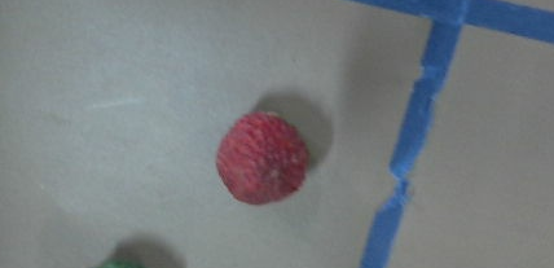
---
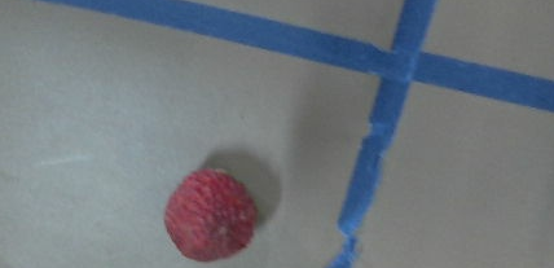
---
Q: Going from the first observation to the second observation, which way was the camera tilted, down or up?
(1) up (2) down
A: 1
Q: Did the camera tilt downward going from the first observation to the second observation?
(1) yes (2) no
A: 2
